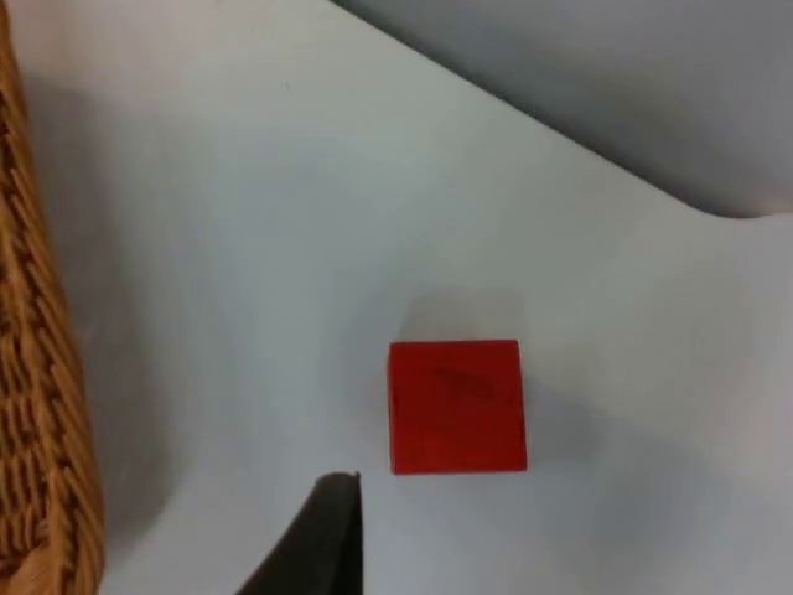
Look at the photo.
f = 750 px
> Roughly how far is the red cube at (455, 391) from the basket at (51, 498) in the actual scene?
The distance is about 14.1 cm.
> Looking at the picture, what's the actual width of the red cube at (455, 391)?
It's about 4.9 cm across.
> what is distance of the basket at (51, 498) to the camera
Roughly 24.9 cm from the viewpoint.
